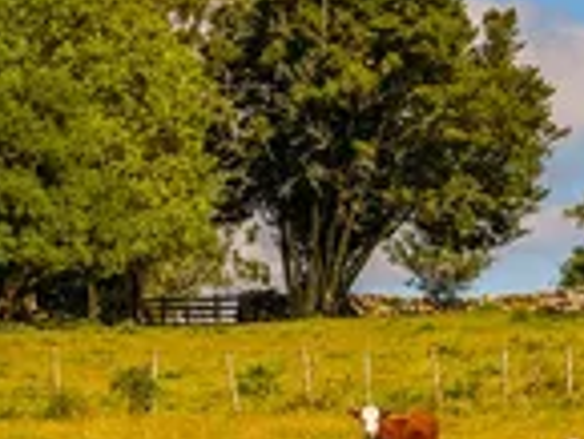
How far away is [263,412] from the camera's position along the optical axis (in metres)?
44.2

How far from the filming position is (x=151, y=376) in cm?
4781

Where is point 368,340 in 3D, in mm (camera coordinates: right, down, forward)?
(2362, 3776, 72625)

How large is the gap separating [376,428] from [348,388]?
19.9m

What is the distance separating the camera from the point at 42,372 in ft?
200

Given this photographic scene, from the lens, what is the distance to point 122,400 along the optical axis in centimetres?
4765

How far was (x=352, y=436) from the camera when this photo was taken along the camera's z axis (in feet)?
126

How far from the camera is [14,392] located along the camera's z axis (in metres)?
51.9

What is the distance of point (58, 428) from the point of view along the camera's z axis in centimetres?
4096

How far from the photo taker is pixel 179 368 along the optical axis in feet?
194

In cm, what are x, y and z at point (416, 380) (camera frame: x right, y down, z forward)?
(283, 368, 5328)

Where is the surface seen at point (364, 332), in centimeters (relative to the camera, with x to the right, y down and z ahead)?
(240, 378, 7797)

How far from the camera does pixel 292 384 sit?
54.1m
